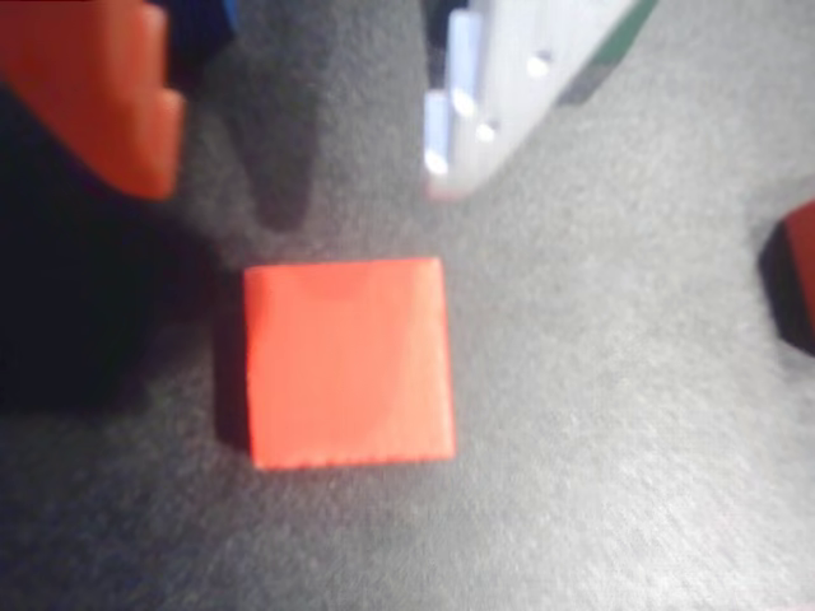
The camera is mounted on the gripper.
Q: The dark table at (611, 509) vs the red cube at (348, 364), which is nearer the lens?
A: the red cube
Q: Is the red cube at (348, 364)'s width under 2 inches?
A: yes
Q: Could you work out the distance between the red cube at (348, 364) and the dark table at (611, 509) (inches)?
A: 2.5 inches
